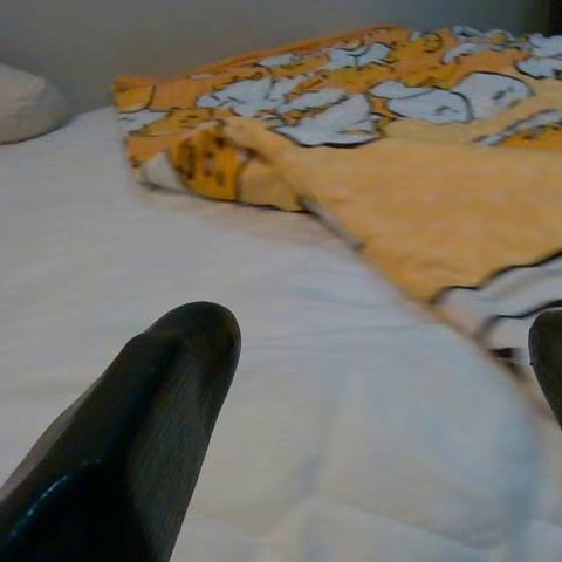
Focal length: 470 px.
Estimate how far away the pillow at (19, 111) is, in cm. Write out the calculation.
Real span ≈ 13.7 cm
Edge pixels: (19, 70), (19, 139)
Span in the image = 139 − 70 = 69 px
Depth = focal length × real span ÷ span in the image = 470 × 13.7 ÷ 69 = 93.3 cm
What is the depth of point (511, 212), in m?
0.339
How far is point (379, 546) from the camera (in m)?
0.221
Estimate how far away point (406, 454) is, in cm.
24.6
